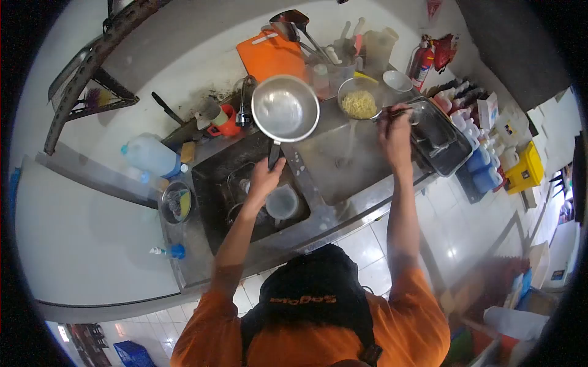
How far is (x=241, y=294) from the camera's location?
4.722ft

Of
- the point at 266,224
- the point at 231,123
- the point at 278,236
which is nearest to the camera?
the point at 278,236

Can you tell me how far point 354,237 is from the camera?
1327mm

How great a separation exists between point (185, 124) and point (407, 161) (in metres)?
0.921

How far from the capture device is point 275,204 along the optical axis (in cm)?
79.7

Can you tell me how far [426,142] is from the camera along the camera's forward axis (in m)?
0.673

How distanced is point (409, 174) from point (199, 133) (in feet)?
2.936

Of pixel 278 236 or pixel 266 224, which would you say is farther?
pixel 266 224

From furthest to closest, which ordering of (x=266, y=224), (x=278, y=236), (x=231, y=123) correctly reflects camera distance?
(x=266, y=224)
(x=231, y=123)
(x=278, y=236)

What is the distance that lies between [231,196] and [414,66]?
5.184 ft

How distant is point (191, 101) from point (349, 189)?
0.778 m

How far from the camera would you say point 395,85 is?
0.767 meters

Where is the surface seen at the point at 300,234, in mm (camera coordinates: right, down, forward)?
(6, 203, 665)

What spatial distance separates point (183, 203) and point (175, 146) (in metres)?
0.315

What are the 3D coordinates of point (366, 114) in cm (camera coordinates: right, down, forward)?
(19.8, -19.0, 51.0)

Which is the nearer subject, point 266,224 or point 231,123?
point 231,123

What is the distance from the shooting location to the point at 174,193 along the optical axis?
0.752 m

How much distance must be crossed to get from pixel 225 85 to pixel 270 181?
57.8 cm

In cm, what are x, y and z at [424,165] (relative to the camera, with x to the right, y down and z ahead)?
(51.3, -5.5, 64.6)

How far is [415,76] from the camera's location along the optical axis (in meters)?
1.066

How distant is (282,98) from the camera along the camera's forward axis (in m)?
0.557

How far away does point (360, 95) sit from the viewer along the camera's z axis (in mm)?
518
